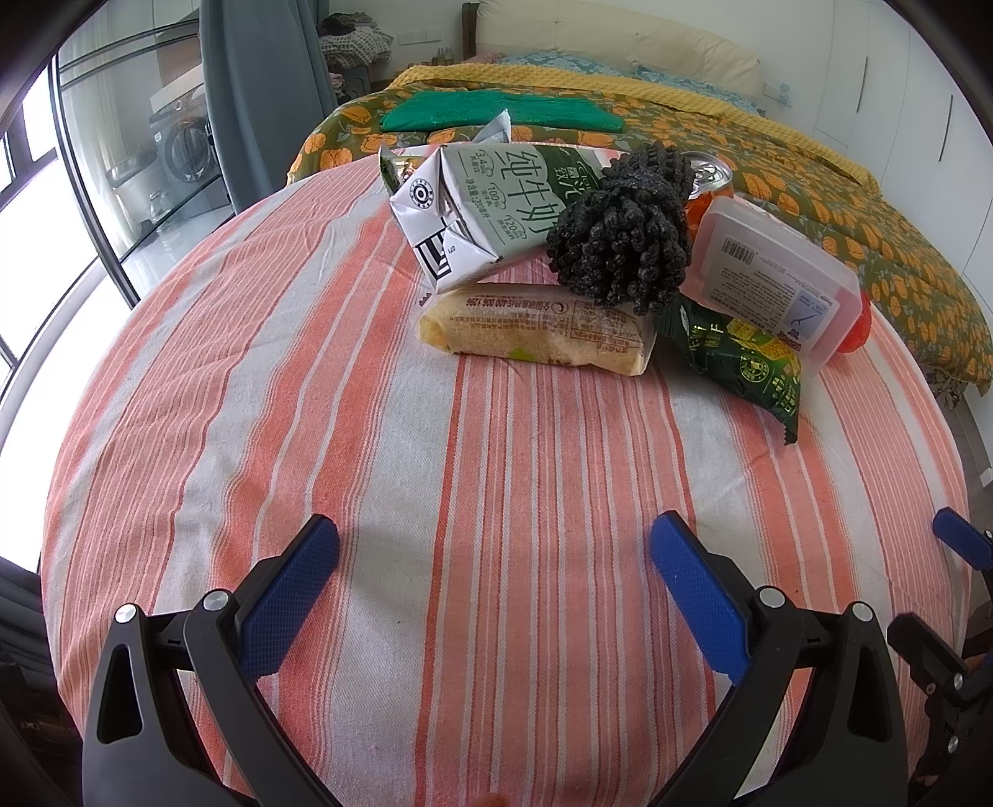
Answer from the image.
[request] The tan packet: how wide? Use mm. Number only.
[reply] 30
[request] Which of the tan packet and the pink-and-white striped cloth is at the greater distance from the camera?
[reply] tan packet
